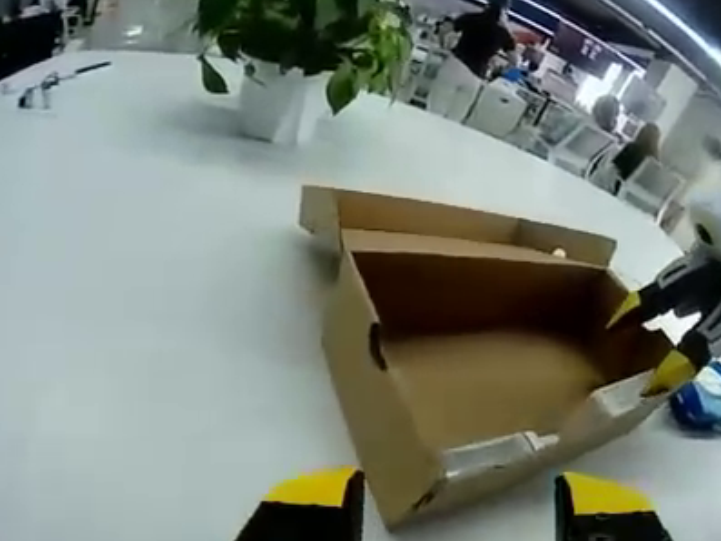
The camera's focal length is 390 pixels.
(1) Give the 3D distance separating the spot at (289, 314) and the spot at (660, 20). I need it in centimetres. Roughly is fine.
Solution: around 529 centimetres
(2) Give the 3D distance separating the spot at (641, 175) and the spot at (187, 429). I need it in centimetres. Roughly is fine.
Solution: around 317 centimetres
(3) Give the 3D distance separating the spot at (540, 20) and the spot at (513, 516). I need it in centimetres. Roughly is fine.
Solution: around 643 centimetres
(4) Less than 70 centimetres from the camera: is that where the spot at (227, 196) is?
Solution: yes
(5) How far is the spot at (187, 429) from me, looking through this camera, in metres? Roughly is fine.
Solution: around 0.22 metres
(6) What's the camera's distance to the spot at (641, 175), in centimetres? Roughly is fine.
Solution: around 230 centimetres
